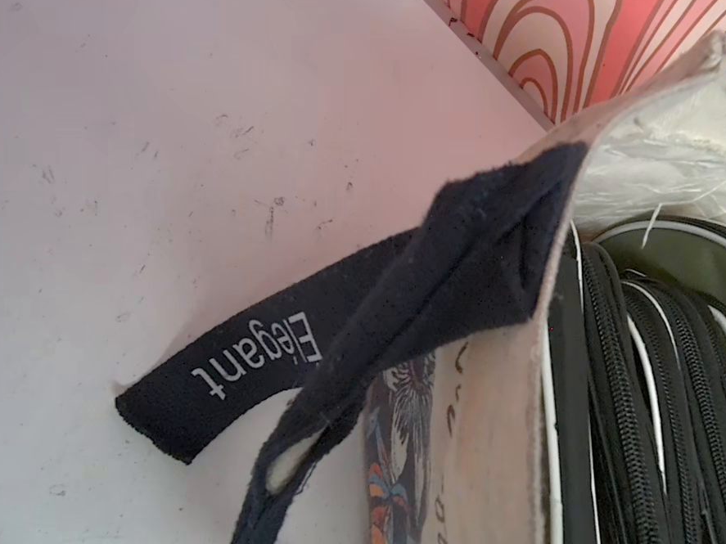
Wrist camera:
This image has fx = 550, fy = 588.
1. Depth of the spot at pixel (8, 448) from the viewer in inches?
Close to 9.4 inches.
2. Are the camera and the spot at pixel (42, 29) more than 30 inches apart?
Nope
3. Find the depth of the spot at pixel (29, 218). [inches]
About 10.3 inches from the camera.
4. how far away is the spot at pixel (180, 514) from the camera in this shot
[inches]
10.0 inches, roughly.
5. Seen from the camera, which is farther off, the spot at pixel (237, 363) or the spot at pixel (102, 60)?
The farther one is the spot at pixel (102, 60).
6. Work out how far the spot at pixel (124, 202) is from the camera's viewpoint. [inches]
Depth: 11.0 inches.
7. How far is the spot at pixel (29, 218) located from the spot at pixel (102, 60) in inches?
My estimate is 3.0 inches.
